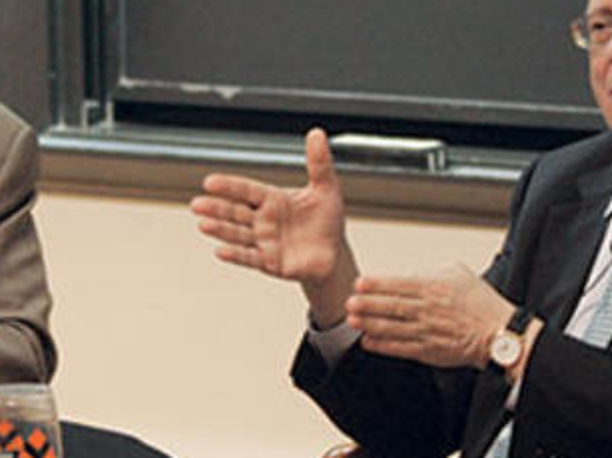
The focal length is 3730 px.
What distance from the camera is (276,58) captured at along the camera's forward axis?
8.59 metres

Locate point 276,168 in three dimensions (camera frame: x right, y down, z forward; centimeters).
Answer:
(-7, -14, 844)

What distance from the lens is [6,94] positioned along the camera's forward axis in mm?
8859

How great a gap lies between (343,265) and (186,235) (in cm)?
284

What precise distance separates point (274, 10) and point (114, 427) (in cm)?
114

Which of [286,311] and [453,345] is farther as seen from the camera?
[286,311]

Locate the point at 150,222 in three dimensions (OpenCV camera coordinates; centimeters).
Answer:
(-37, -2, 879)

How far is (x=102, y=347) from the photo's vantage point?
8968mm

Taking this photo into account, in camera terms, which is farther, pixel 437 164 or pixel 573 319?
pixel 437 164

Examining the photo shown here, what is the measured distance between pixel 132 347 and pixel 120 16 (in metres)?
0.79

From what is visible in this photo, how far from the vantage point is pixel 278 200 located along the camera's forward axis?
19.0 feet

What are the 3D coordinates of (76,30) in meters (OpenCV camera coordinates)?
(-0.54, -0.47, 8.81)

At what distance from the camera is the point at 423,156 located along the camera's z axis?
8234mm

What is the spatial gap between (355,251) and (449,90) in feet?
1.37

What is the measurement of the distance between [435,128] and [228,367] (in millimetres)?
781

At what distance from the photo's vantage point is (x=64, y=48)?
8.85 m

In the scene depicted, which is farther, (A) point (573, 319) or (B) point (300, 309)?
(B) point (300, 309)

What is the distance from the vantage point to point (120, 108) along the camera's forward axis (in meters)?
8.95

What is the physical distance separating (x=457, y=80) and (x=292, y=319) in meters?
0.72

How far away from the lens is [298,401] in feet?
28.2

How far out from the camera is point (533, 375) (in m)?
5.54
